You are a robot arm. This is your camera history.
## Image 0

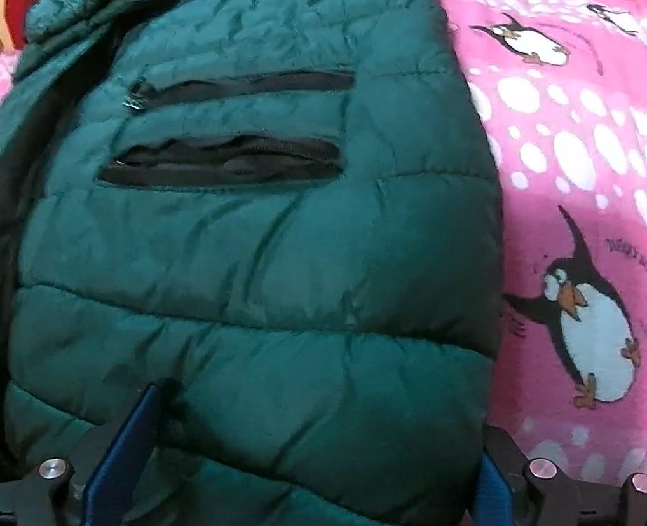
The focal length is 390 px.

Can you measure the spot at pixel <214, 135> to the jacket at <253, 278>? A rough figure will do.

About 69 millimeters

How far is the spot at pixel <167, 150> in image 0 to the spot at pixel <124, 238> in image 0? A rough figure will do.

About 42 millimeters

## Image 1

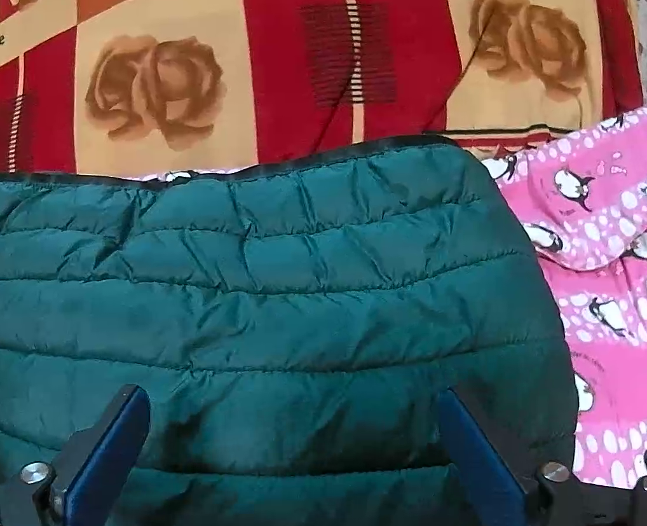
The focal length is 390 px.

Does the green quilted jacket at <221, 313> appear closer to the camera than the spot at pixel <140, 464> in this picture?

Nope

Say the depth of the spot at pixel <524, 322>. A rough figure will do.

About 160 millimeters

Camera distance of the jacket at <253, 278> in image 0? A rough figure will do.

About 111 millimeters

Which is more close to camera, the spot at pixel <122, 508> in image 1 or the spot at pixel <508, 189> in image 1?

The spot at pixel <122, 508> in image 1

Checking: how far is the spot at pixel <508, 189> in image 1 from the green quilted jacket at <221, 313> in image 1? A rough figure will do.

About 376 millimeters

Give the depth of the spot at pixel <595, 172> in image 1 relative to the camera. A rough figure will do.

About 371 millimeters

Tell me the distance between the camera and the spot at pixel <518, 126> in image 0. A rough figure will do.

About 139 millimeters

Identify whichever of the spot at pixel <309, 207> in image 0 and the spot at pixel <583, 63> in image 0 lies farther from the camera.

The spot at pixel <583, 63> in image 0

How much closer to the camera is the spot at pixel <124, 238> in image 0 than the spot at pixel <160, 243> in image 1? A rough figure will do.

58 millimeters

